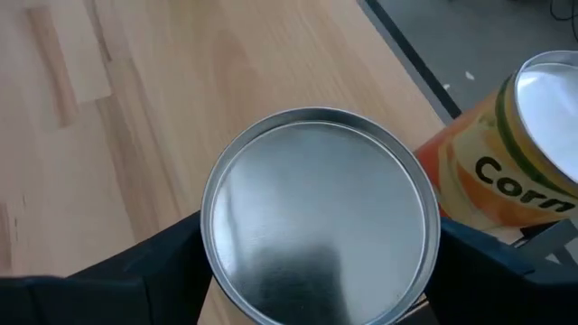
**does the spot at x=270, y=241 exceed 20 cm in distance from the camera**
no

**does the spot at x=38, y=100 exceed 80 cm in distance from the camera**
no

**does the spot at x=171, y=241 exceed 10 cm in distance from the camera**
no

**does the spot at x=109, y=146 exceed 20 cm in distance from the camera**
yes

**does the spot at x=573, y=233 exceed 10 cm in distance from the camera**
yes

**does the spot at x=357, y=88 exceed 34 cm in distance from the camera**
no

